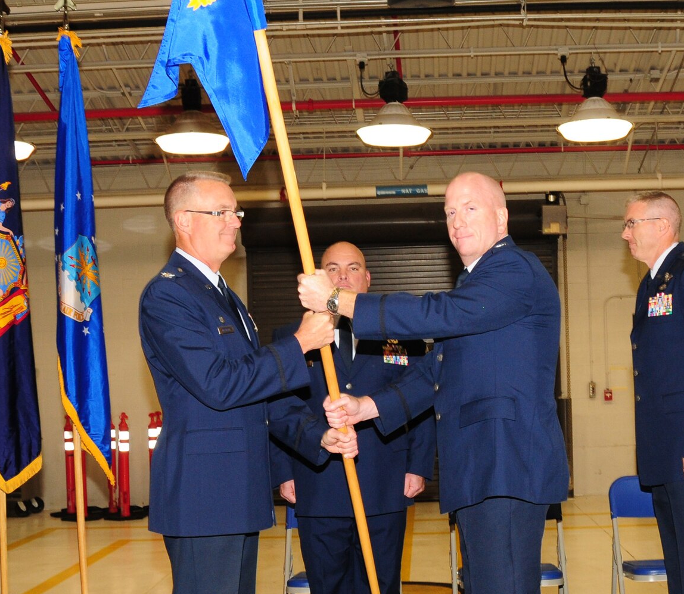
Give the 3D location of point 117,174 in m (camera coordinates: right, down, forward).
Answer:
(-2.84, -1.56, 12.28)

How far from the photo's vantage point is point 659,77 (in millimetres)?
10811

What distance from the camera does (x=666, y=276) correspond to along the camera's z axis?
402cm

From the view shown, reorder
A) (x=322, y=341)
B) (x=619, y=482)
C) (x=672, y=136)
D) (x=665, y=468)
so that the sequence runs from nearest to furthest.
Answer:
(x=322, y=341) < (x=665, y=468) < (x=619, y=482) < (x=672, y=136)

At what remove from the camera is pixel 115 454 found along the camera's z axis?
1151cm

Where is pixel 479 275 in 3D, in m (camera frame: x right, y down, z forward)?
(0.40, -0.06, 2.88)

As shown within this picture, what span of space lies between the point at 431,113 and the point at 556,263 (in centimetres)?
232

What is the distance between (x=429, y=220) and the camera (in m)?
11.0

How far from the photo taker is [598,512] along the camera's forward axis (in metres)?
10.6

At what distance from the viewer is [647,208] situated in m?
4.03

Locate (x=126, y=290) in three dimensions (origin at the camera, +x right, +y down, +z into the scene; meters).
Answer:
(-2.69, -0.08, 12.07)

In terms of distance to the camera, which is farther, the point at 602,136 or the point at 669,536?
the point at 602,136

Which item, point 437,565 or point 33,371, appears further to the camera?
point 437,565

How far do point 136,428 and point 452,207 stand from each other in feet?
31.7

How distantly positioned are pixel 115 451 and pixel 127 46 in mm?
4738

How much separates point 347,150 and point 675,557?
8705 mm

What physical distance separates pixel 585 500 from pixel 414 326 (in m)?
9.54

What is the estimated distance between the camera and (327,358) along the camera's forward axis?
2.93 metres

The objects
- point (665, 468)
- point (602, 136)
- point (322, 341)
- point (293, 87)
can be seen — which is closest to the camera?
point (322, 341)

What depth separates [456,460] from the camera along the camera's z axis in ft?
9.53

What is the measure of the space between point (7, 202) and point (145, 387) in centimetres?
753

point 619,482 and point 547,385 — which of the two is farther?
point 619,482

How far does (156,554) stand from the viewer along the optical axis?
8416 mm
